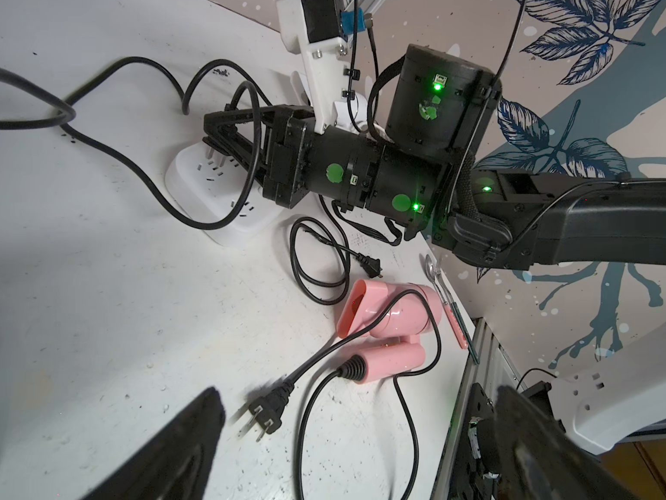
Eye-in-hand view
The lateral offset of the black plug at (267, 407) from the gripper fingertips is 2.8 inches left.
Measured sideways from the fingers, the position of the power strip is 5.5 inches left.
The TCP must translate sideways to align with the pink blow dryer, by 1.8 inches right.
To be level with the pink blow dryer, the gripper must still advance 7.4 inches.
